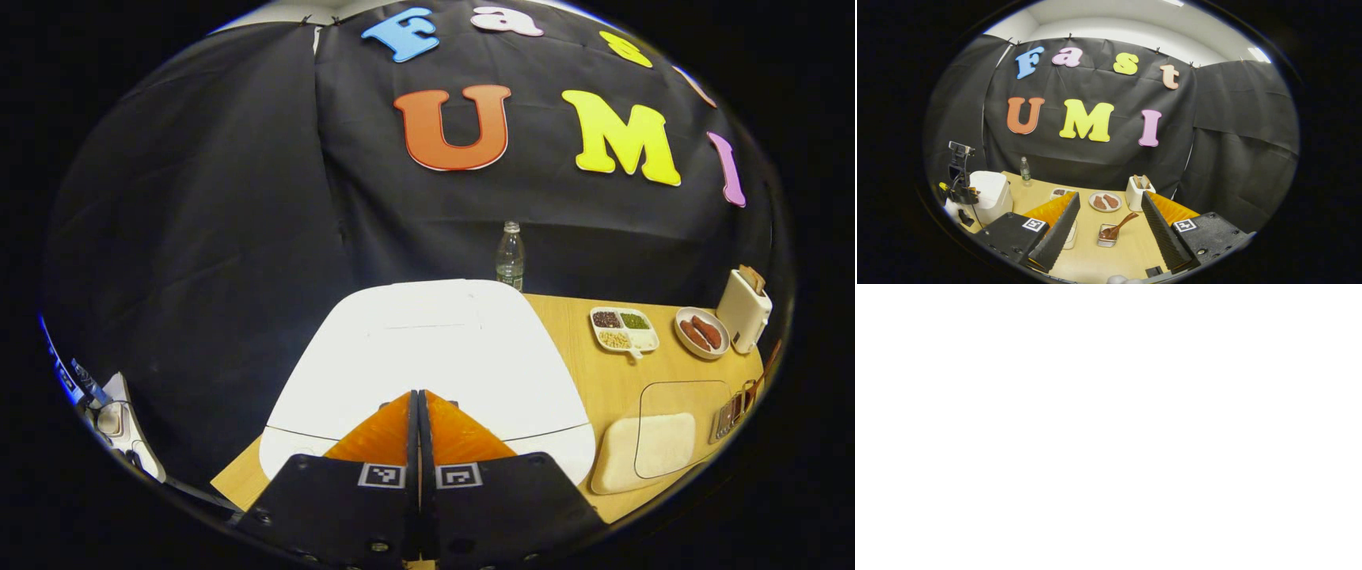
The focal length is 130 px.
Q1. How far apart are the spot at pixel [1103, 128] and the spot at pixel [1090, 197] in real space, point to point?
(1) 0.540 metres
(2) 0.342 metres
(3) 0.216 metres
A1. (1)

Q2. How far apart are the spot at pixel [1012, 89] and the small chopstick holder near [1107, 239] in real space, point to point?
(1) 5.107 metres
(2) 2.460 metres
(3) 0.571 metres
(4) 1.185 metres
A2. (4)

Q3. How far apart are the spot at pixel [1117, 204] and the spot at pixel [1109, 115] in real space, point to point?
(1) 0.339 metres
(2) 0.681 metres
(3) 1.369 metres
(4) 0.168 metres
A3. (2)

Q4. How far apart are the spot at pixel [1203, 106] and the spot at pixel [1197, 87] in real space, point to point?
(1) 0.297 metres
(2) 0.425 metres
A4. (1)

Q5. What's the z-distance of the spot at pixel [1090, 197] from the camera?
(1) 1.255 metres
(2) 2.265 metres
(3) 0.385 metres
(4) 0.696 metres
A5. (4)

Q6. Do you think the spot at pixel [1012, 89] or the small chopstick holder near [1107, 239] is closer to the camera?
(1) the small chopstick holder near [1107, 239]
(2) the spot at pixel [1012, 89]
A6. (1)

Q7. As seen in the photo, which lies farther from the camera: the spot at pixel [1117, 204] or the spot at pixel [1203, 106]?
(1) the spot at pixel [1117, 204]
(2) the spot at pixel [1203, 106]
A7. (2)

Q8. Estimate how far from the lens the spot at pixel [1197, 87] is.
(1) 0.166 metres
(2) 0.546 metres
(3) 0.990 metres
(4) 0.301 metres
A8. (3)

